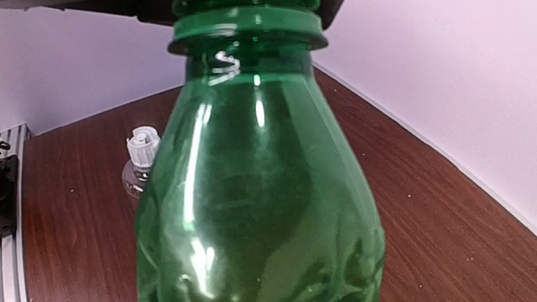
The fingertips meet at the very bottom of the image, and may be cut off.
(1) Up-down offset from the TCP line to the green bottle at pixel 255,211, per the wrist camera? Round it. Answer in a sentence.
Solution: The gripper's vertical error to the green bottle at pixel 255,211, expressed in its own frame, is 0.05 metres up.
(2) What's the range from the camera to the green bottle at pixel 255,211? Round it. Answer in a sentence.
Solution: The camera is separated from the green bottle at pixel 255,211 by 0.06 metres.
